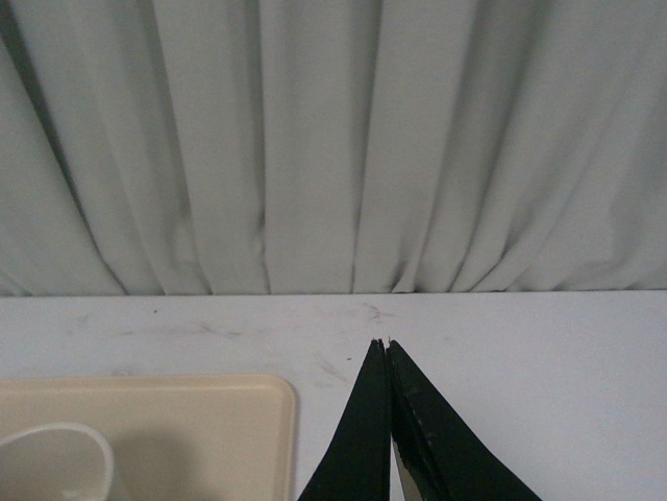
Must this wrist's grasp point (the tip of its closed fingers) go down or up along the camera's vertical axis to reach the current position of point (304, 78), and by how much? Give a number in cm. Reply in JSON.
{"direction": "up", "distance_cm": 16.8}

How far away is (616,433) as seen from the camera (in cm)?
35.5

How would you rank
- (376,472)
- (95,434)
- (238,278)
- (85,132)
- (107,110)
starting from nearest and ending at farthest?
(376,472) → (95,434) → (107,110) → (85,132) → (238,278)

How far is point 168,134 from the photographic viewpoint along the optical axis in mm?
375

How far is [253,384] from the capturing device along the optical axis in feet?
1.284

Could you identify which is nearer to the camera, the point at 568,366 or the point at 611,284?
the point at 568,366

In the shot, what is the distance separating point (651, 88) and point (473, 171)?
15.8 centimetres

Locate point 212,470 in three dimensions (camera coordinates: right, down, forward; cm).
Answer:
(-9.6, 16.9, 32.4)

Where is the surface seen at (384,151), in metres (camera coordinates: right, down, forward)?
(0.045, -0.093, 0.374)

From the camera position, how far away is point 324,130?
1.213ft

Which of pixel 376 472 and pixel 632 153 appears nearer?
pixel 376 472

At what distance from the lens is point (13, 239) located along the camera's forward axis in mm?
442

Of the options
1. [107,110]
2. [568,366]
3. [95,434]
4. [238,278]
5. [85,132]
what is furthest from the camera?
[238,278]

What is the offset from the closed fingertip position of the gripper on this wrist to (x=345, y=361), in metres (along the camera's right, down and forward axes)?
(0.004, 0.086, 0.324)

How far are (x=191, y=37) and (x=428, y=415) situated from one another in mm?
333

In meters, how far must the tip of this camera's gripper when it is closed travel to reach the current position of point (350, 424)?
0.030

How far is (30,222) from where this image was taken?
429 millimetres

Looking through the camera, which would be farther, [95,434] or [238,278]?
[238,278]

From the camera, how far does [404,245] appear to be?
45.2 centimetres

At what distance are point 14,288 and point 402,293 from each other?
478mm

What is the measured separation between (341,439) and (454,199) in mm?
389

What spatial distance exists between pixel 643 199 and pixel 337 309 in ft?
1.139

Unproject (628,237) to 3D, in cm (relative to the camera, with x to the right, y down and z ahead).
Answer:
(32.8, -2.0, 45.7)

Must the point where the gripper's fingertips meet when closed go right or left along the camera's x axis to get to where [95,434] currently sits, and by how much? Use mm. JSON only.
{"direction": "left", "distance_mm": 152}

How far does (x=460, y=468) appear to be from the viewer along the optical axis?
0.062m

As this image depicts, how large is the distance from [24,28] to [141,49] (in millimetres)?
98

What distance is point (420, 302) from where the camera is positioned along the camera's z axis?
50.6 centimetres
